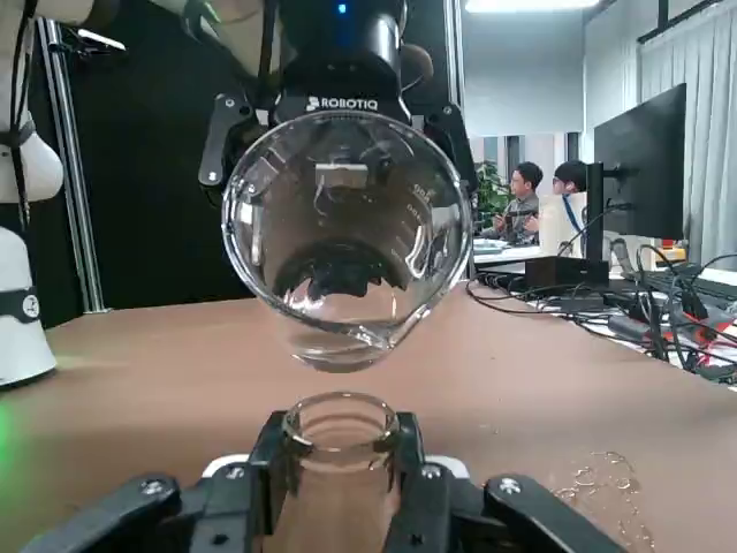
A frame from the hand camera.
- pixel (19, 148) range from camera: 64 cm
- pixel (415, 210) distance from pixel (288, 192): 5 cm
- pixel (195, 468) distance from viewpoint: 43 cm
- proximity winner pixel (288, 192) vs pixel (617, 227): pixel (288, 192)
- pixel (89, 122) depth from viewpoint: 129 cm
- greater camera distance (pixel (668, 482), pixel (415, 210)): pixel (668, 482)
